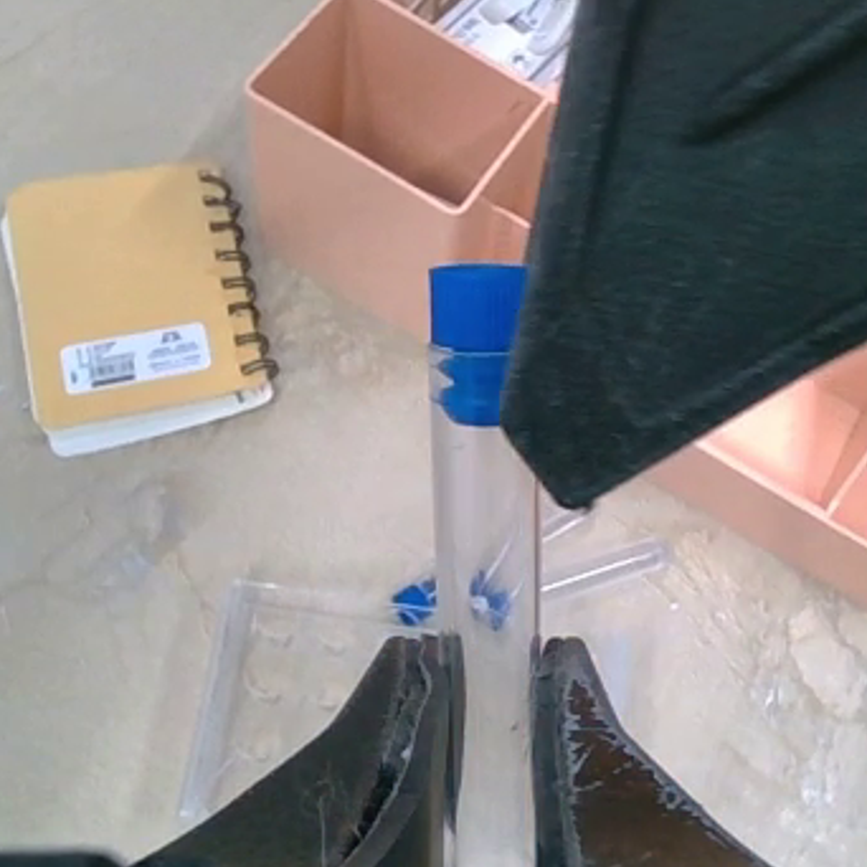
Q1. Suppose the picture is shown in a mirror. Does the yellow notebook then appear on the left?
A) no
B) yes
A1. A

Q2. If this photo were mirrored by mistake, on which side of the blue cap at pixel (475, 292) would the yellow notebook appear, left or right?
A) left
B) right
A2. B

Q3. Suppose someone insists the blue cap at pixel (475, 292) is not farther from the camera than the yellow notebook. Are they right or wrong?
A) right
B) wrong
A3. A

